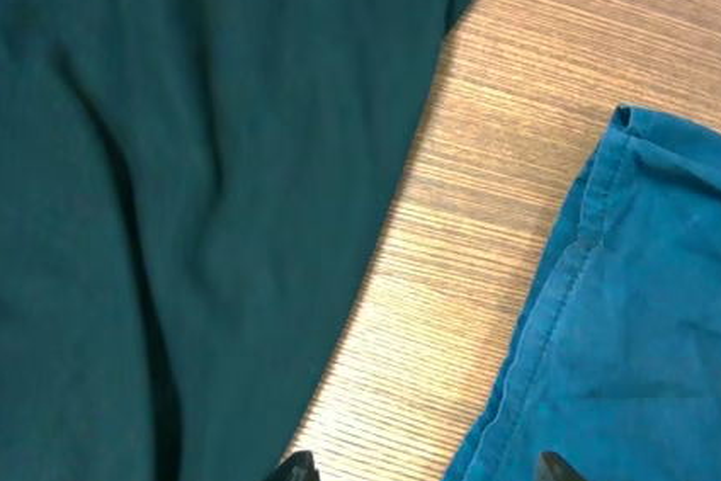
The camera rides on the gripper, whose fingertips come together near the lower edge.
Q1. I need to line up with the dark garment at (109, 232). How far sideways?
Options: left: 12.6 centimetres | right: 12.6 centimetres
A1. left: 12.6 centimetres

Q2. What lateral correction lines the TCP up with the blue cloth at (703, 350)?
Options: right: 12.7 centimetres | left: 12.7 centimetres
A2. right: 12.7 centimetres

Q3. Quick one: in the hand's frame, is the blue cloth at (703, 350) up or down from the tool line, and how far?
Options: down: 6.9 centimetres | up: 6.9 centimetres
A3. down: 6.9 centimetres

